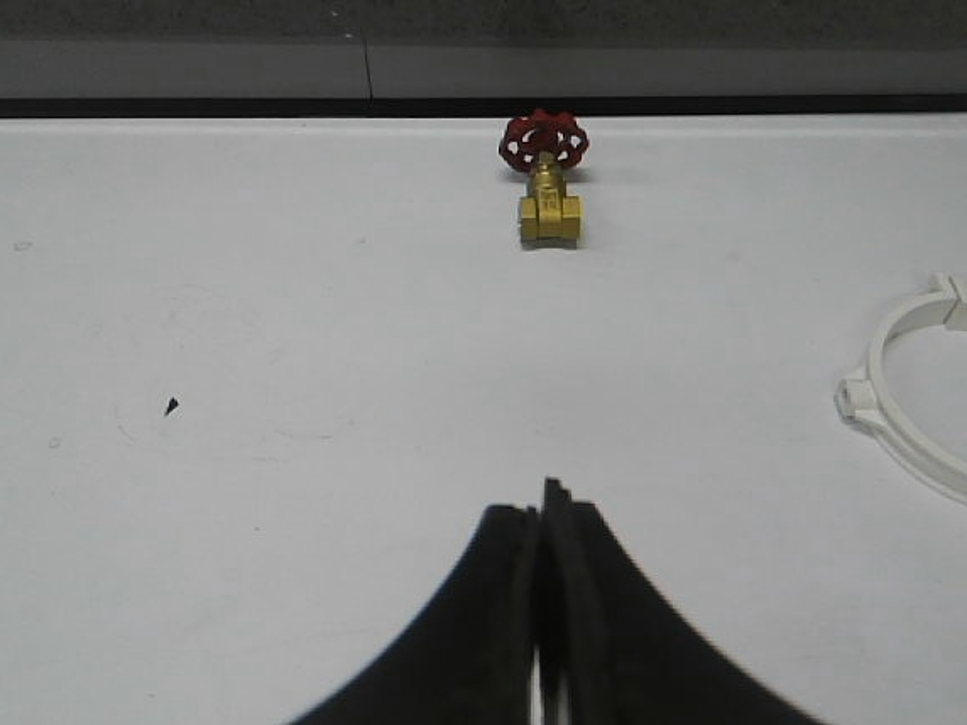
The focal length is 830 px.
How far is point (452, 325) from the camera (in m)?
0.432
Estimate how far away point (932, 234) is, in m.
0.482
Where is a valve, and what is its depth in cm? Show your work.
Pixel: (541, 144)
Edge pixels: (543, 110), (543, 239)
Span in the image = 239 − 110 = 129 px
True span ≈ 7.4 cm
Distance = focal length × true span / span in the image = 830 × 7.4 / 129 = 47.6 cm
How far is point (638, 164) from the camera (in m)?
0.519
